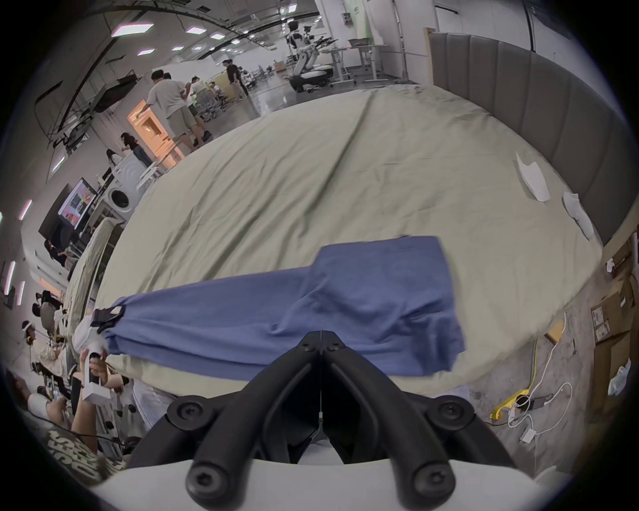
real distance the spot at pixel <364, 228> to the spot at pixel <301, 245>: 10.2cm
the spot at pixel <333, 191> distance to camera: 34.0cm
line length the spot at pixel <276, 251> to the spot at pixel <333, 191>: 15.3cm
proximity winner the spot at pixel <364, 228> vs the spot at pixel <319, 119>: the spot at pixel <364, 228>
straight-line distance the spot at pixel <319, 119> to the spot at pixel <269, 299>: 62.9cm
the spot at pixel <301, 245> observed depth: 29.6cm
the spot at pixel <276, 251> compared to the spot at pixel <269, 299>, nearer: the spot at pixel <269, 299>
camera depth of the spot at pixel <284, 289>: 25.1cm
